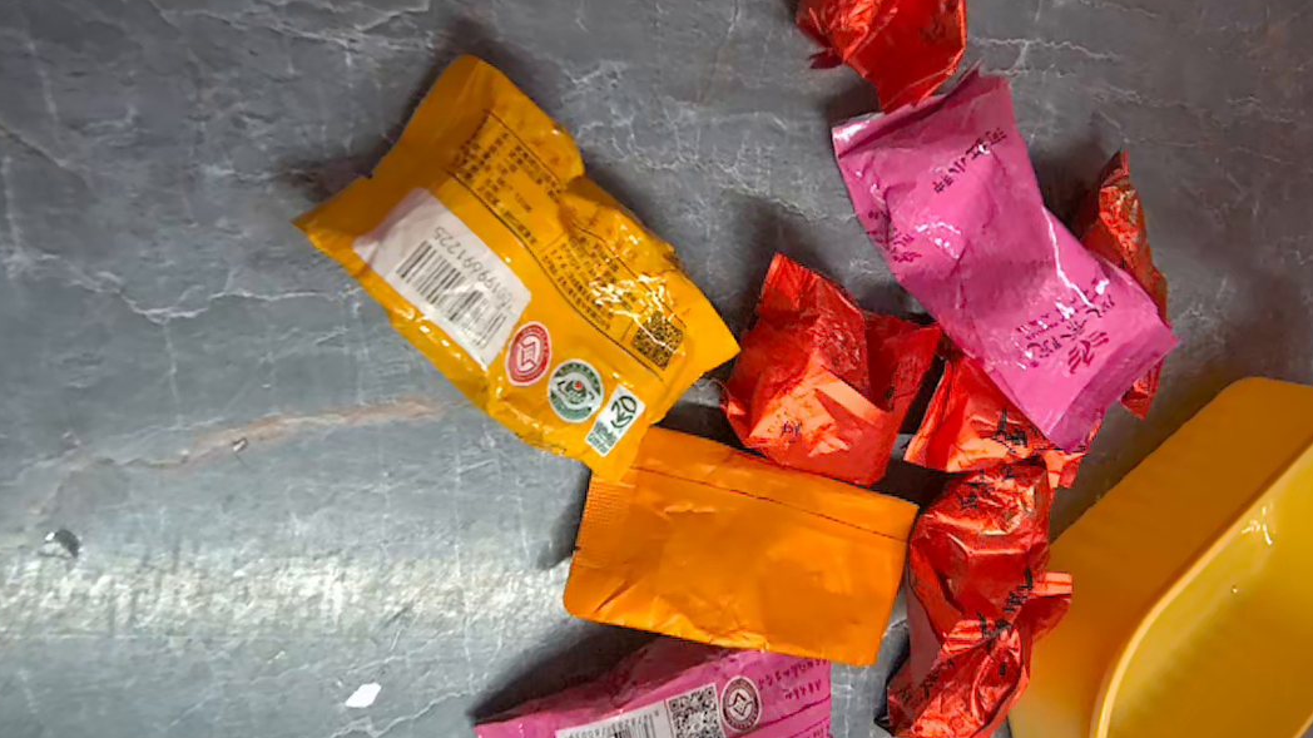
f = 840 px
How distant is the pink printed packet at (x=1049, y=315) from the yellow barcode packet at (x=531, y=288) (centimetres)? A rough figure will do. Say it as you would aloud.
sixteen centimetres
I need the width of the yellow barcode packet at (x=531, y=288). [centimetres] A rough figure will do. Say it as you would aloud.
six centimetres
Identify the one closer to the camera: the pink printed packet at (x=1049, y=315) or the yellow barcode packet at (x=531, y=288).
the yellow barcode packet
